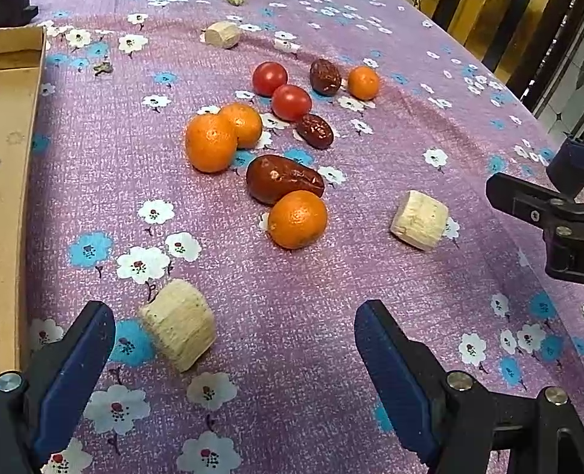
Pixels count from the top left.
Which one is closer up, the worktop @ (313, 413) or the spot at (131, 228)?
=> the worktop @ (313, 413)
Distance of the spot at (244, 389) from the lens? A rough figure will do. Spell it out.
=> fifteen centimetres
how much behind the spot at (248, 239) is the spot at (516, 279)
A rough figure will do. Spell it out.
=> four centimetres
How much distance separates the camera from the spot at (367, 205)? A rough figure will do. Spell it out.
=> twenty-five centimetres
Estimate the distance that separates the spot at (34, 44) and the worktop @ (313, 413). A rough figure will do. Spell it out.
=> thirty-four centimetres
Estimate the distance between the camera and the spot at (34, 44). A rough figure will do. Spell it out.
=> twenty-three centimetres
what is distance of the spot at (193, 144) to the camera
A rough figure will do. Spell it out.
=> twenty-one centimetres
